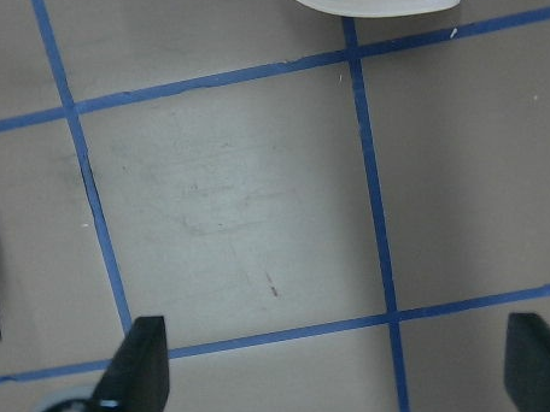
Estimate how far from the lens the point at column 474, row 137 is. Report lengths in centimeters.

46.7 centimeters.

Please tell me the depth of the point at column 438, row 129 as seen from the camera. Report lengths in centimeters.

46.6 centimeters.

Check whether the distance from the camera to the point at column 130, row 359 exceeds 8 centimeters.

Yes.

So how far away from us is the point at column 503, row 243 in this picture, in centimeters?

49.1 centimeters.

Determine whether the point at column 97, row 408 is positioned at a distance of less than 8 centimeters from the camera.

No.

